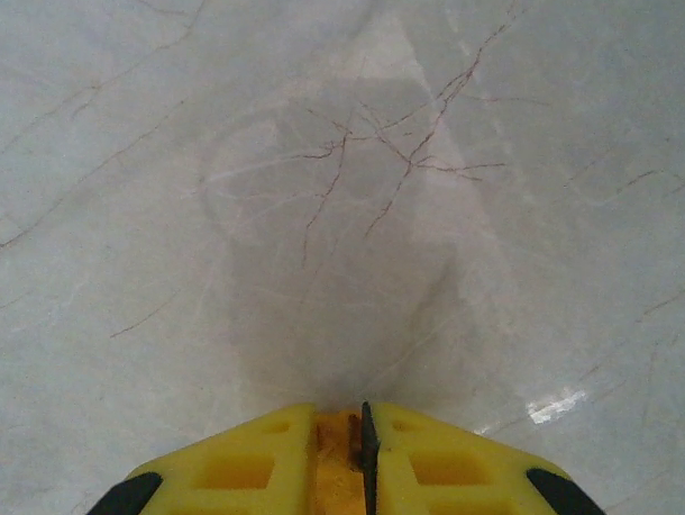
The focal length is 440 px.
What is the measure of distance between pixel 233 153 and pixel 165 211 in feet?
0.060

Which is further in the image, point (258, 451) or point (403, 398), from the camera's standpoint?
point (403, 398)

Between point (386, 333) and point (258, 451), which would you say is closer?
point (258, 451)

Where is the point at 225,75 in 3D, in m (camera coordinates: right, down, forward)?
(-0.022, -0.034, 0.081)

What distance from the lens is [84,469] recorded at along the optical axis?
0.103 m

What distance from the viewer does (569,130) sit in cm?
8.3

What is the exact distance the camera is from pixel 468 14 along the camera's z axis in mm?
78

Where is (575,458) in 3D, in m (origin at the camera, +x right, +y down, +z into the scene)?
(0.053, 0.046, 0.100)

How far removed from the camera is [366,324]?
3.65 inches

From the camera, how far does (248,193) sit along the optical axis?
86 mm

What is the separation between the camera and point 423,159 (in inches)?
3.32

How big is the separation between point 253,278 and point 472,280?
1.76 inches

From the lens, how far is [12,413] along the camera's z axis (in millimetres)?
99

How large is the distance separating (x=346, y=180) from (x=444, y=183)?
0.019 meters

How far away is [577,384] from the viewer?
0.314 feet

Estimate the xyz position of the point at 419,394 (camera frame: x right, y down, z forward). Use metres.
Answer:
(0.017, 0.030, 0.097)

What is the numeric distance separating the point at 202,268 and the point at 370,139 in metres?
0.042

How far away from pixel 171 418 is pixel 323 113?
0.075 metres

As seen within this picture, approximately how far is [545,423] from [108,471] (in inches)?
4.02

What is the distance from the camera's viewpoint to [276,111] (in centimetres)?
8.2
